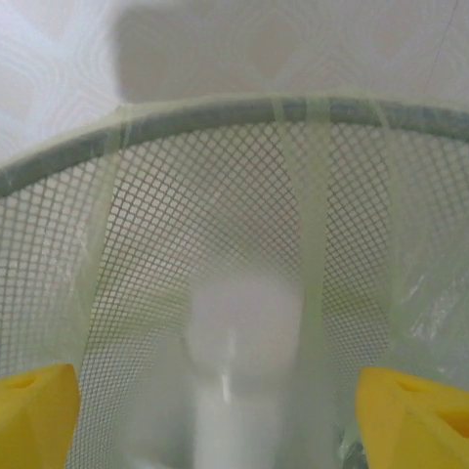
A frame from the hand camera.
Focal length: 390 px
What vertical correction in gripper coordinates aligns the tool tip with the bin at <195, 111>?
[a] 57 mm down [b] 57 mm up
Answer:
[b] 57 mm up
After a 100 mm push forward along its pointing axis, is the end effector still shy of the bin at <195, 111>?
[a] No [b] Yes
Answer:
[a] No
